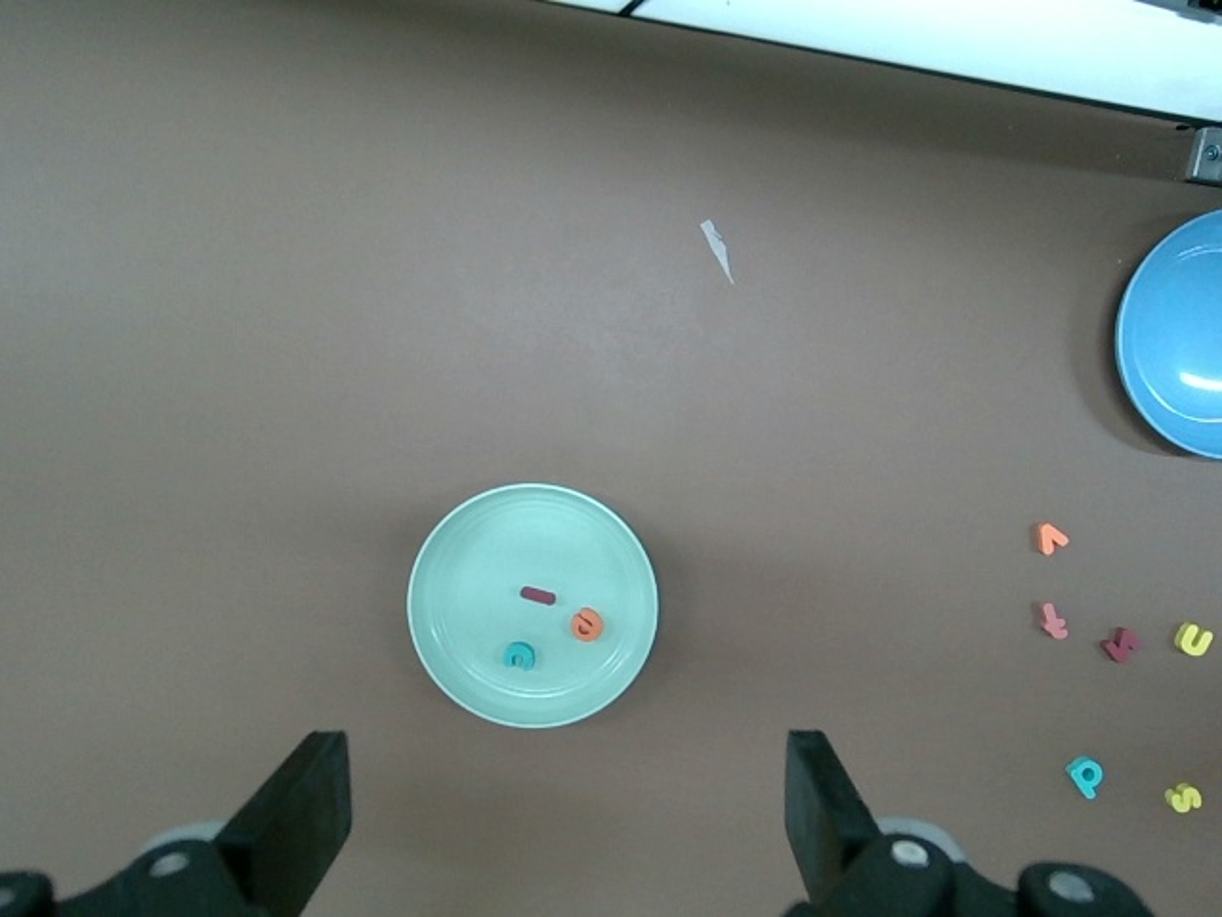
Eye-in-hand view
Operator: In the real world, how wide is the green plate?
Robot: 199 millimeters.
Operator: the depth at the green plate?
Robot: 599 millimeters.
